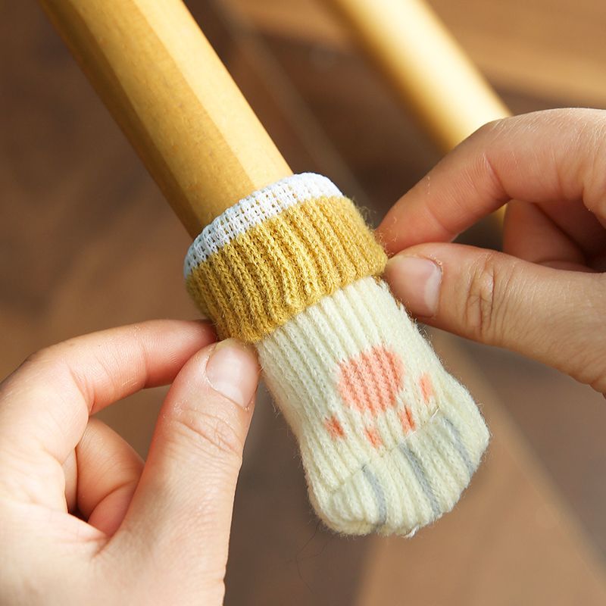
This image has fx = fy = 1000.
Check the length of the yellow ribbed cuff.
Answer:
about 40 mm
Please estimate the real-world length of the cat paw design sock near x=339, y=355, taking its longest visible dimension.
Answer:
about 81 mm
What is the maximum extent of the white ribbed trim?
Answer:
about 35 mm
